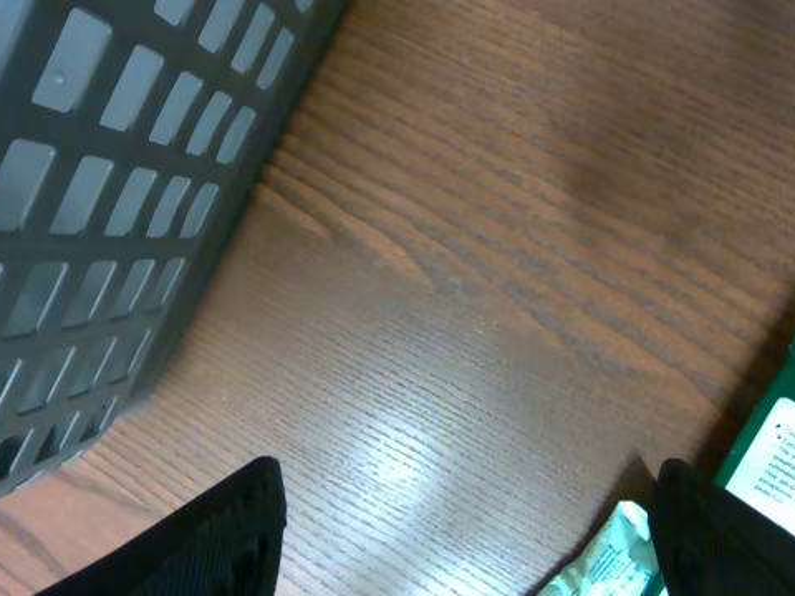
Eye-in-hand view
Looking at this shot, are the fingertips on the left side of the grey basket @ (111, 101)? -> No
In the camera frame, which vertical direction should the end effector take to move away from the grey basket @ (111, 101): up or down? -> Down
